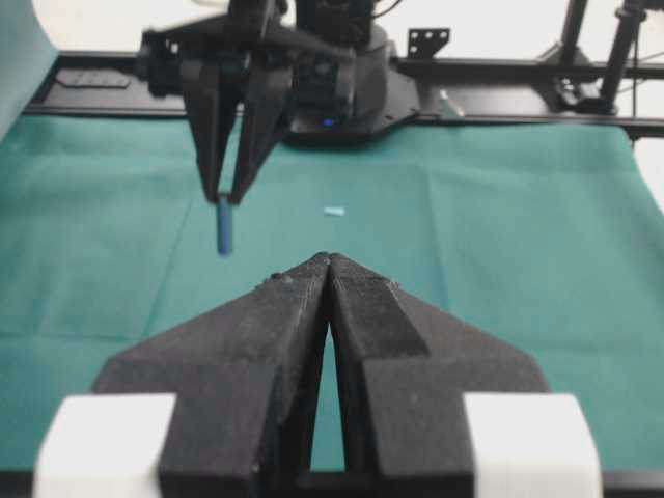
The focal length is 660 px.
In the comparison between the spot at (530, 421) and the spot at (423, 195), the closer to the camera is the spot at (530, 421).
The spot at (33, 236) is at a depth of 22.7 in.
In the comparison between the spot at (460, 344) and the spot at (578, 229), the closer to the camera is the spot at (460, 344).
